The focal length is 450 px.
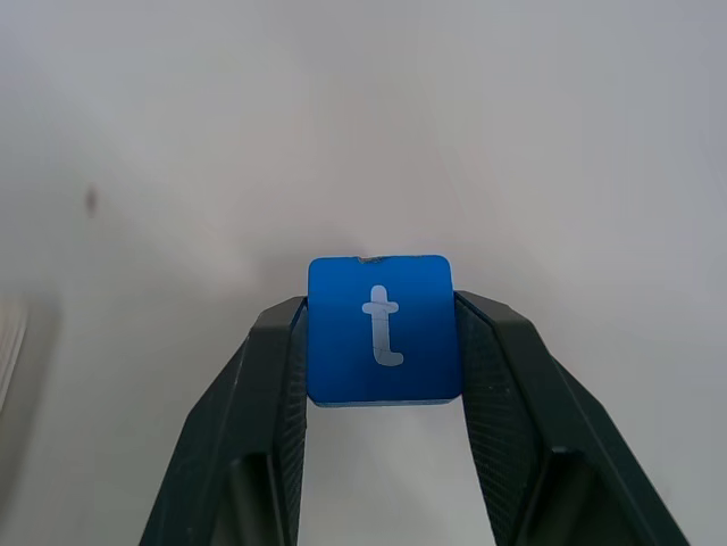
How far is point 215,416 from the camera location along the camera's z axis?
64 mm

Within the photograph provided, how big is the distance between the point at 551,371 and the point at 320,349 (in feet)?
0.15

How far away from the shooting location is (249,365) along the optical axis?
0.228 ft

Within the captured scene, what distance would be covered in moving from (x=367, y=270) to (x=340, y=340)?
17 mm

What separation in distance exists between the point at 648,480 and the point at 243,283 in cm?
9.6

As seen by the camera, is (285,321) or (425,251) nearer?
(285,321)

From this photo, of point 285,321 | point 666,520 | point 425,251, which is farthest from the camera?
point 425,251

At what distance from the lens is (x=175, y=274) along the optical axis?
0.12 metres

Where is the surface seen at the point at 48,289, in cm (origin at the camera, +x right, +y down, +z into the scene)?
(-8.3, 0.5, 11.9)

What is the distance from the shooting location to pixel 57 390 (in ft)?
0.35

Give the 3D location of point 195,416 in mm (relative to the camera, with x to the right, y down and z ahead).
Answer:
(-23, 21, 65)

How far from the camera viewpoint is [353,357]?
92mm

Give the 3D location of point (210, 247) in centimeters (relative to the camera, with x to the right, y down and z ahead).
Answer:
(-4.1, -0.7, 12.6)

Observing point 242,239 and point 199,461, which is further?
point 242,239

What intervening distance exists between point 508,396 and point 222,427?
4.2 centimetres

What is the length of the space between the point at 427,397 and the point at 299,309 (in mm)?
31

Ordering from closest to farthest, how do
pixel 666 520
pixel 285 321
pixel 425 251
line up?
pixel 666 520 → pixel 285 321 → pixel 425 251

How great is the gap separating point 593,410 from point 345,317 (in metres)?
0.05

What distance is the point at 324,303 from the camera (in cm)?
9.7

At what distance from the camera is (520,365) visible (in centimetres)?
6.7

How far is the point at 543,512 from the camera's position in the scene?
6.2 centimetres

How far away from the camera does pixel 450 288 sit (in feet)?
0.32

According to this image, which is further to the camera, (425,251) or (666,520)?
(425,251)
